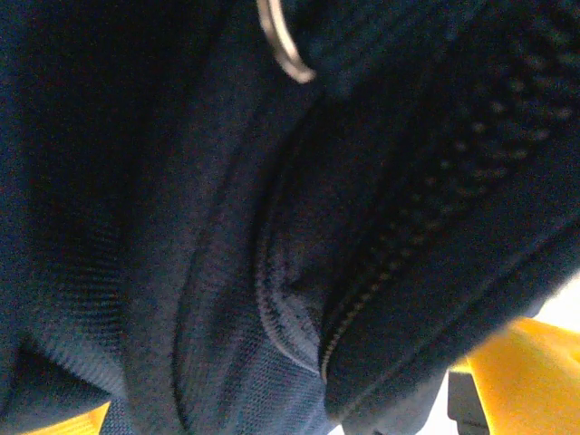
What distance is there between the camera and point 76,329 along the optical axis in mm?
75

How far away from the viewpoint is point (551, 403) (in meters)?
0.063

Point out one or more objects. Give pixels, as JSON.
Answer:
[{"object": "zip", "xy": [390, 263]}]

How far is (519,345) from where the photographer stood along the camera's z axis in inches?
2.93

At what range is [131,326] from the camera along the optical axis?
79mm

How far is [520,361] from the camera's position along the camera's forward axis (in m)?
0.071

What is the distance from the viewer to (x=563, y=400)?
0.060 metres

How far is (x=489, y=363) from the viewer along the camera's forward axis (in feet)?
0.268

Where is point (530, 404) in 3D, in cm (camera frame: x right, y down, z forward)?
(4.7, 3.6, 6.8)

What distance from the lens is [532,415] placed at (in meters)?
0.068
